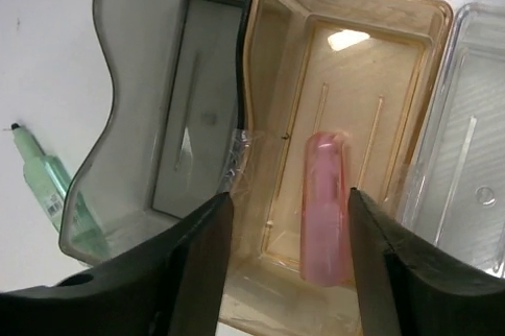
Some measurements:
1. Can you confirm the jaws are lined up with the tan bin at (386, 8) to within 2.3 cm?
No
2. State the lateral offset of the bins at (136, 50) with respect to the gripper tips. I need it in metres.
That's 0.086 m to the left.
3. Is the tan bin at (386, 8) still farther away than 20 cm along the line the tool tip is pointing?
No
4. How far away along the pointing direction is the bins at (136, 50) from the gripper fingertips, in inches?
4.1 in from the fingertips.
